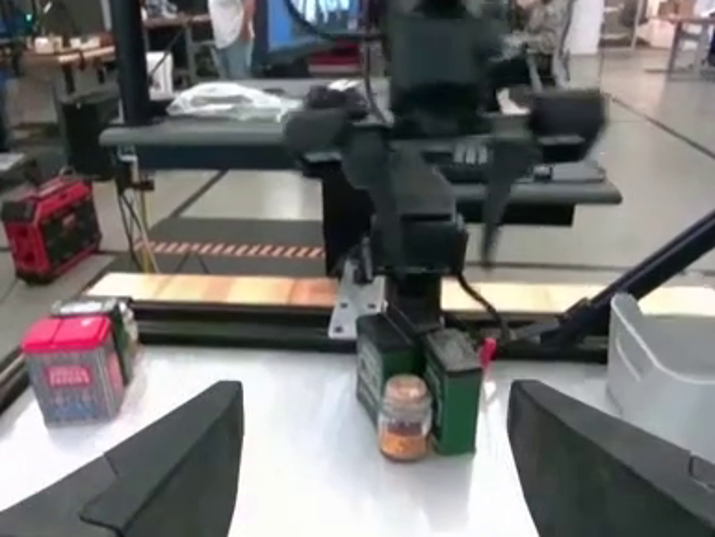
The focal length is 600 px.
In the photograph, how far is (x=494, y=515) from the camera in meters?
0.414

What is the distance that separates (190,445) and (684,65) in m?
6.318

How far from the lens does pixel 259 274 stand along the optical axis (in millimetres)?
2626

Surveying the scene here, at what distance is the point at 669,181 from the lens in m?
3.716

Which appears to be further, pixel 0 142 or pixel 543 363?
pixel 0 142

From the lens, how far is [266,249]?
2.867 meters

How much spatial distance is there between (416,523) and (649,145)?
4618mm

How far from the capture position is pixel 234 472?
96 millimetres

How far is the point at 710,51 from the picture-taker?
5351mm

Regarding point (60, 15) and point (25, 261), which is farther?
point (60, 15)

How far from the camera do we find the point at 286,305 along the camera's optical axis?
67.1cm

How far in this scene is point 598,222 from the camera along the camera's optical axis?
3107mm

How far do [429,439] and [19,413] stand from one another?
14.21 inches

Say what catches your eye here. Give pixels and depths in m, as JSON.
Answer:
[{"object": "dark green box", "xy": [454, 391], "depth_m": 0.440}]

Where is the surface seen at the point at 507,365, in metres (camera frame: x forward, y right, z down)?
(0.585, 0.144, 0.094)

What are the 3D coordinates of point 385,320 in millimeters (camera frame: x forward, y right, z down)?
(500, 22, 44)

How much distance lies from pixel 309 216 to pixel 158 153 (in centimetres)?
237.9

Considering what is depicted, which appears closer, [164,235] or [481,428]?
[481,428]
